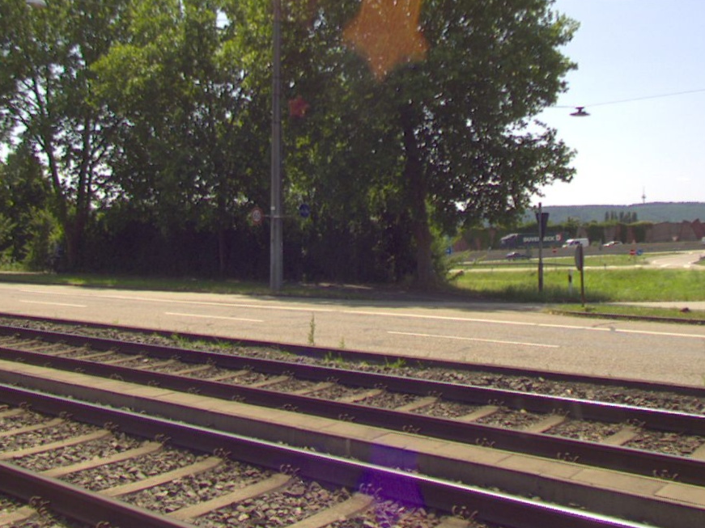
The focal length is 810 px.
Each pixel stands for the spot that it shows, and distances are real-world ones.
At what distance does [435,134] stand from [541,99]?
450 centimetres

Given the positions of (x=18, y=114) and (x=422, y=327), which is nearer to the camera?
(x=422, y=327)

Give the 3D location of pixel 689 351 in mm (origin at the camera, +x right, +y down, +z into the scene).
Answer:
(5042, 1263, 12653)

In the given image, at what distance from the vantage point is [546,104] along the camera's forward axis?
3011cm

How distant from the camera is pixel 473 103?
30.4m

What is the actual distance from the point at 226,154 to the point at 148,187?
6549 mm

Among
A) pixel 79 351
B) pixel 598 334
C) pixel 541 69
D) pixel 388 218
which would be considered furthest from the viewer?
pixel 388 218

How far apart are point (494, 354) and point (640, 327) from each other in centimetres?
672

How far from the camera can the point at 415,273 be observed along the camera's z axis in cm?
4035

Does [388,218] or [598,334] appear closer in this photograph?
[598,334]

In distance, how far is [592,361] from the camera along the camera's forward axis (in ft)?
36.7

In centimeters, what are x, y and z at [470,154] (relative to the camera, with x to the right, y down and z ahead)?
(460, -419, 3181)

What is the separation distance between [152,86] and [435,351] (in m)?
26.0

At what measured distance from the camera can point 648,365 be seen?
35.5ft

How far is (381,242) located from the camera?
120 ft

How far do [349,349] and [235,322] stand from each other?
5.31 m

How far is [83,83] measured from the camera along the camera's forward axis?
4065cm

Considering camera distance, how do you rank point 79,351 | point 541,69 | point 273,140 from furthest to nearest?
point 273,140, point 541,69, point 79,351

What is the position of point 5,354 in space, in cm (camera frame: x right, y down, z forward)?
(-527, 134, 1201)

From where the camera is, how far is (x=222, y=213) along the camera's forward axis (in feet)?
120

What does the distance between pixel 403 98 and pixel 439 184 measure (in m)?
4.87

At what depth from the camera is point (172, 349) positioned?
11.9 m

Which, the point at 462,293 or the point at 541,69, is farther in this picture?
the point at 462,293
